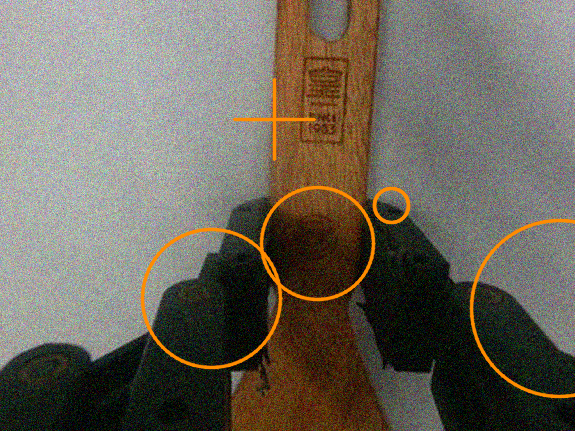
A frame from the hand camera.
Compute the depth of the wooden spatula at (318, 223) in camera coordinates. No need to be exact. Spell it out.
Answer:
nine centimetres
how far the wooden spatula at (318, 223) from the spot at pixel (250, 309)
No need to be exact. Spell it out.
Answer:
three centimetres
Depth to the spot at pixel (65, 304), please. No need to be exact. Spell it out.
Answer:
eleven centimetres
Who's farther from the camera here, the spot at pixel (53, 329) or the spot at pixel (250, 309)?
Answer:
the spot at pixel (53, 329)
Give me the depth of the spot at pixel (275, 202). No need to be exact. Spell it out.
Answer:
nine centimetres
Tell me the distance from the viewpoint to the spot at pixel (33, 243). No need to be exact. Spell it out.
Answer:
eleven centimetres
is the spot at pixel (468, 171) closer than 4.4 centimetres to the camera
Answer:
no
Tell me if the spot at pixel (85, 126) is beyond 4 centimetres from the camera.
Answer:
yes
